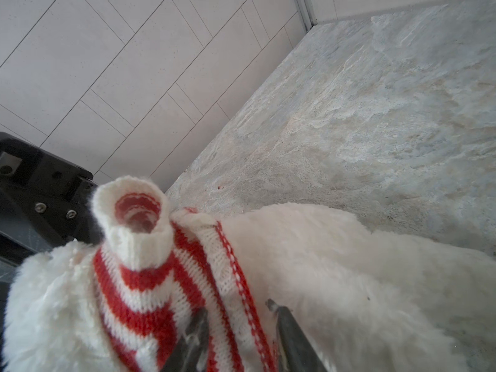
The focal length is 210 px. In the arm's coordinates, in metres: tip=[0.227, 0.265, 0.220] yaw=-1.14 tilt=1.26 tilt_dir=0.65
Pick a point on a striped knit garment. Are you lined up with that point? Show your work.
Striped knit garment: at (152, 291)
Where the gripper would land if it went straight down: (235, 320)
Error right in the picture ≈ -0.012 m
Error up in the picture ≈ 0.005 m
Picture right, in the arm's axes = (cos(yaw), sin(yaw)) = (cos(-1.14), sin(-1.14)) = (0.418, -0.909)
Picture up, in the arm's axes = (-sin(yaw), cos(yaw)) = (0.909, 0.418)
Move = error right × picture right + error up × picture up = -0.012 × (0.418, -0.909) + 0.005 × (0.909, 0.418) = (0.000, 0.013) m
Goal = tip + move = (0.227, 0.265) + (0.000, 0.013) = (0.227, 0.278) m
Distance to move = √(0.000² + 0.013²) = 0.013 m
Lined up (within 0.02 m)? 0.013 < 0.02, so yes
